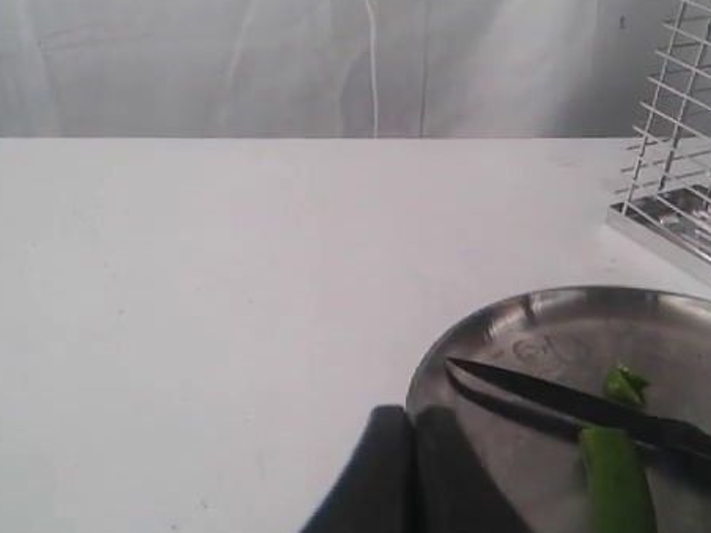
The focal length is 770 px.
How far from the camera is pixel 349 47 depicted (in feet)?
2.482

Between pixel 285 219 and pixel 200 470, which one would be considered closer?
pixel 200 470

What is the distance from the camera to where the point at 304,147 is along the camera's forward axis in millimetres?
726

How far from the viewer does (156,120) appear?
2.555ft

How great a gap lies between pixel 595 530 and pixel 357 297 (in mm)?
217

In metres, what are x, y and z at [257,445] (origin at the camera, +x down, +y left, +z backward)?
(0.085, 0.046, -0.372)

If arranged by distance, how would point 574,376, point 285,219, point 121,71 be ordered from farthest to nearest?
1. point 121,71
2. point 285,219
3. point 574,376

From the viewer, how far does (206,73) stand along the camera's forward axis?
29.90 inches

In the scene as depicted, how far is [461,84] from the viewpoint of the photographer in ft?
2.559

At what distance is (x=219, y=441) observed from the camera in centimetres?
37.5

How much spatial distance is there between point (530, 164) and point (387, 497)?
0.645 meters

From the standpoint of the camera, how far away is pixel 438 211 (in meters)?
0.605

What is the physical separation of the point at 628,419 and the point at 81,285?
0.332m

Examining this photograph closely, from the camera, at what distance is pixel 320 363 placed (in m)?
0.430

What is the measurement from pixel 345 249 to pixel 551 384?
19.7 centimetres

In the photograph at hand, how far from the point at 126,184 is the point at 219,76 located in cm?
18.2

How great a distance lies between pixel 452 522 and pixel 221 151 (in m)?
0.651

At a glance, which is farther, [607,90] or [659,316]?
[607,90]

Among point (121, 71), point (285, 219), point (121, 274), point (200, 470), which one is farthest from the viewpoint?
point (121, 71)

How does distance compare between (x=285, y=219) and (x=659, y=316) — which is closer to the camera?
(x=659, y=316)

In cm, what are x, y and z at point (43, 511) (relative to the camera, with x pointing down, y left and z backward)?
(10.2, 13.0, -33.7)

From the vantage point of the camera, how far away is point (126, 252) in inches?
20.99

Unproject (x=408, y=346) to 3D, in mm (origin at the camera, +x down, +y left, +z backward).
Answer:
(46, -30, -446)
